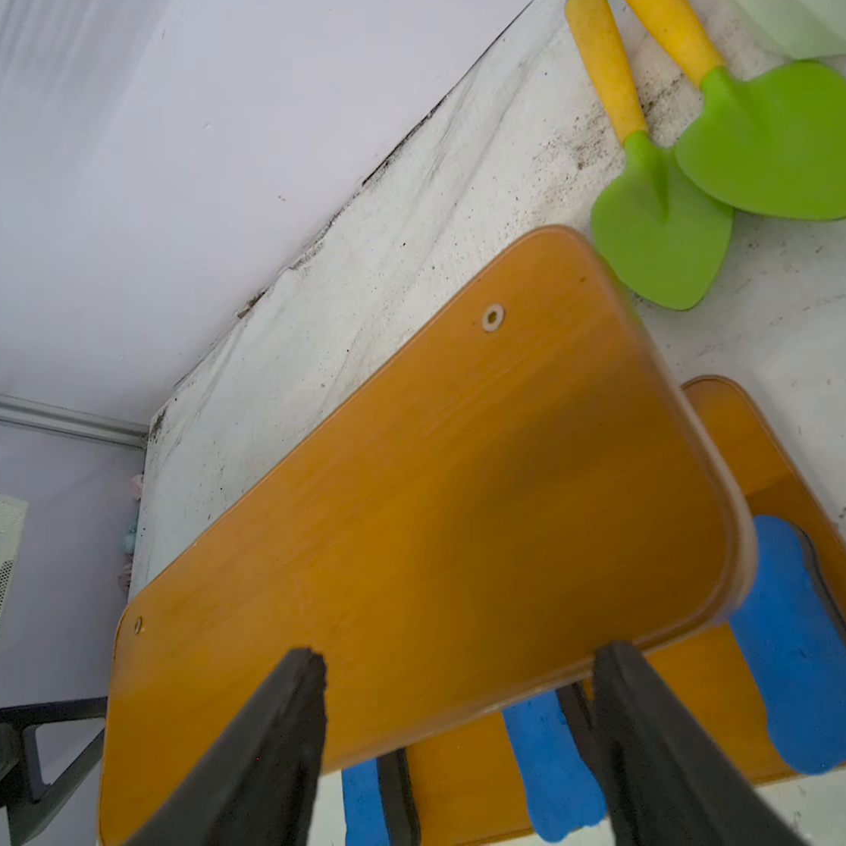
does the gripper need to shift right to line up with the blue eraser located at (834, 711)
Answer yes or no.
Yes
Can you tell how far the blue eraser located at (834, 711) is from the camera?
6.0 inches
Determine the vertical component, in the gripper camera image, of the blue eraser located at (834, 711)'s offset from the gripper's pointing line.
2.5 inches down
